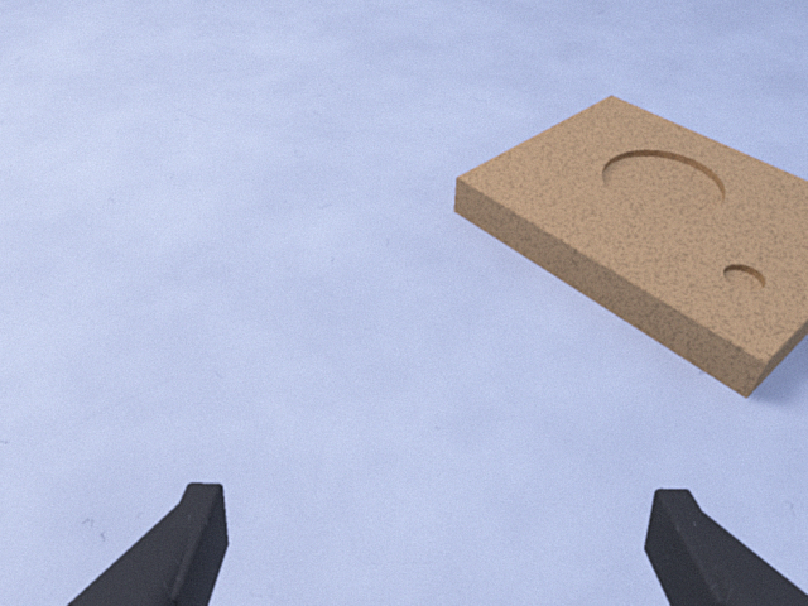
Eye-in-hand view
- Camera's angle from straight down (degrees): 46
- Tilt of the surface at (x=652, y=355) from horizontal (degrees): 0
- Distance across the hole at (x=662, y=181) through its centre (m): 0.05
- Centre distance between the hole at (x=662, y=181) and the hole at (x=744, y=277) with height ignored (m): 0.06
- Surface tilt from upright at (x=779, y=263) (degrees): 90
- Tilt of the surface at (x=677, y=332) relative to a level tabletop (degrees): 90
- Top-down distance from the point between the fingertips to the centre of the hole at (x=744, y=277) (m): 0.16
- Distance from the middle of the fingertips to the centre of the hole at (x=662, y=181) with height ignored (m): 0.19
